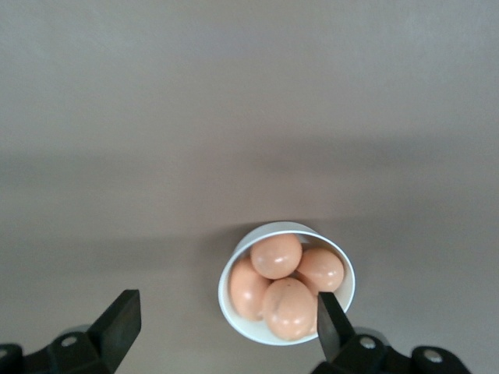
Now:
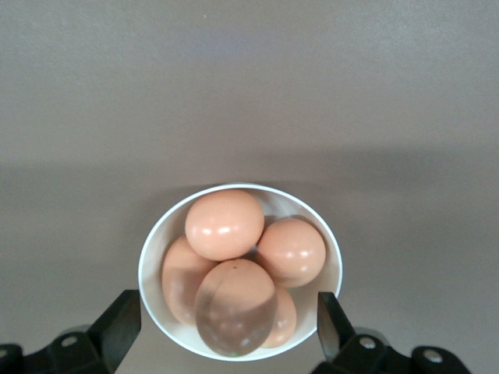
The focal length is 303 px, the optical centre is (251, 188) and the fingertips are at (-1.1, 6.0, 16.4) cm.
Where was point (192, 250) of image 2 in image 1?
[256, 272]
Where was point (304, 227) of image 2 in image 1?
[329, 255]
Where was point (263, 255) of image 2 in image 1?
[303, 275]
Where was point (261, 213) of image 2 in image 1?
[300, 245]
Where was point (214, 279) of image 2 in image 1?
[277, 293]
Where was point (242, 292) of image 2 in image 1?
[295, 301]
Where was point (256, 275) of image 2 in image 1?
[302, 289]
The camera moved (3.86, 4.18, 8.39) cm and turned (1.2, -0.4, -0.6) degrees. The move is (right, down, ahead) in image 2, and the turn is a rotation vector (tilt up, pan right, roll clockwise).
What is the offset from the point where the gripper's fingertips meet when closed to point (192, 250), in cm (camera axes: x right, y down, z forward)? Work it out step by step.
Same point in image 1: (256, 272)
Lens distortion: small
With the camera's turn undone = (256, 272) rotated by (-1.2, 0.4, 0.6) degrees = (257, 279)
Parallax in x = 257 − 192 = 65 px
Pixels from centre = 257 − 251 = 6 px
Depth = (focal length × move right − pixels from centre × move ahead) / parallax = (303 × 3.86 − 6 × 8.39) / 65 = (1169.58 − 50.34) / 65 = 1119.24 / 65 = 17.2 cm
Right of the camera = (x − centre x) × depth / focal length = (192 − 251) × 17.2 / 303 = -3.3 cm
Down from the camera = (y − centre y) × depth / focal length = (250 − 188) × 17.2 / 303 = 3.5 cm
From the fingertips = (right, down, depth) − fingertips = (-3.3, 3.5, 17.2) − (-1.1, 6.0, 16.4) = (-2.2, -2.5, 0.8) cm
Between the fingers? no
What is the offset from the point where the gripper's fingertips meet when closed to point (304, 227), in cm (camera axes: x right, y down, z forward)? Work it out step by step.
Same point in image 1: (329, 255)
Lens distortion: small
With the camera's turn undone = (329, 255) rotated by (-1.2, 0.4, 0.6) degrees = (331, 263)
Parallax in y = 263 − 227 = 36 px
Pixels from centre = 263 − 188 = 75 px
Depth = (focal length × move down − pixels from centre × move ahead) / parallax = (303 × 4.18 − 75 × 8.39) / 36 = (1266.54 − 629.25) / 36 = 637.29 / 36 = 17.7 cm
Right of the camera = (x − centre x) × depth / focal length = (304 − 251) × 17.7 / 303 = 3.1 cm
Down from the camera = (y − centre y) × depth / focal length = (227 − 188) × 17.7 / 303 = 2.3 cm
From the fingertips = (right, down, depth) − fingertips = (3.1, 2.3, 17.7) − (-1.1, 6.0, 16.4) = (4.2, -3.7, 1.3) cm
Between the fingers? no
